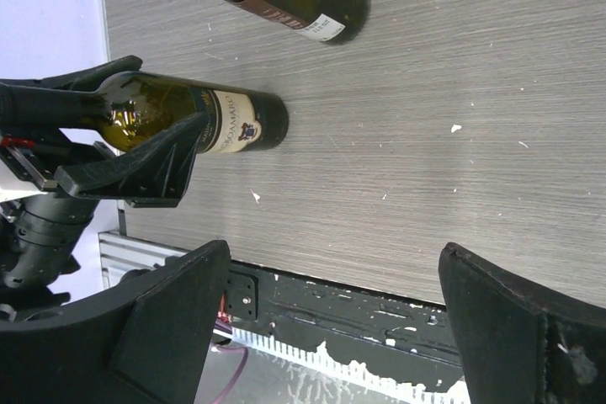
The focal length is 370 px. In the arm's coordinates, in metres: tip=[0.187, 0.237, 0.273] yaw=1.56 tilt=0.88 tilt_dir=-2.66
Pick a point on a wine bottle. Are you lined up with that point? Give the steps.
Wine bottle: pixel (140, 101)
Going straight down, the gripper lands at: (462, 196)
Gap right in the image ≈ -0.222 m
Gap up in the image ≈ 0.086 m
Image right, in the arm's axes = (cos(yaw), sin(yaw)) = (cos(1.56), sin(1.56)) = (0.011, 1.000)
Image up, in the arm's axes = (-sin(yaw), cos(yaw)) = (-1.000, 0.011)
Move = gap right × image right + gap up × image up = -0.222 × (0.011, 1.000) + 0.086 × (-1.000, 0.011) = (-0.088, -0.221) m
Goal = tip + move = (0.187, 0.237) + (-0.088, -0.221) = (0.099, 0.016) m
Length of the move = √((-0.088)² + (-0.221)²) = 0.238 m
Lined up (within 0.02 m)? 0.238 ≥ 0.02, so no
